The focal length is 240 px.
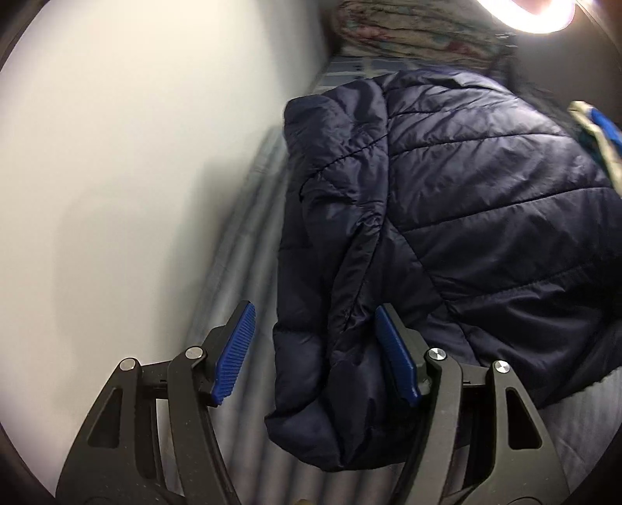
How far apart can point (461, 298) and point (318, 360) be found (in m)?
0.07

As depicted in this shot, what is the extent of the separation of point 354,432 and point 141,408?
81 millimetres

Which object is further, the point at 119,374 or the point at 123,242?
the point at 123,242

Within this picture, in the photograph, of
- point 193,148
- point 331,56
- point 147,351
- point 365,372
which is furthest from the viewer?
point 331,56

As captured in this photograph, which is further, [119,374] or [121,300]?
[121,300]

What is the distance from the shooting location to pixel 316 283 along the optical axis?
4.64 inches

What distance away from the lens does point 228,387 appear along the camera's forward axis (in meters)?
0.07

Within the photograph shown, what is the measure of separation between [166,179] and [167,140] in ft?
0.11

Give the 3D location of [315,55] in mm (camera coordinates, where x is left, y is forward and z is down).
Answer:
(-17, 536, -572)

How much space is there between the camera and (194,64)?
0.527ft

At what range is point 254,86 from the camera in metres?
0.28

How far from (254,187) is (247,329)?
0.18 m

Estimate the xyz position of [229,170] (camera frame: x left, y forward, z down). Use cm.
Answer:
(9.2, 25.7, -9.3)

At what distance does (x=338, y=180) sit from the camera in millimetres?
123

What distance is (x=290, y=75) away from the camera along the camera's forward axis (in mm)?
393

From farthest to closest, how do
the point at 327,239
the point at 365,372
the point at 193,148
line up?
the point at 193,148
the point at 327,239
the point at 365,372

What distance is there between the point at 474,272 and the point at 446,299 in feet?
0.07

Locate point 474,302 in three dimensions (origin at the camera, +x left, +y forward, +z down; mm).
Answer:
(-80, 96, 25)

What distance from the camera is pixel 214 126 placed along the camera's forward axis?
0.22 m

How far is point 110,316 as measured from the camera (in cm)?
12.1

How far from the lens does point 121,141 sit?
11.6 centimetres

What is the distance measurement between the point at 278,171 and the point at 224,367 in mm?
223

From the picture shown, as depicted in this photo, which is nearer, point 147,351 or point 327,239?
point 327,239
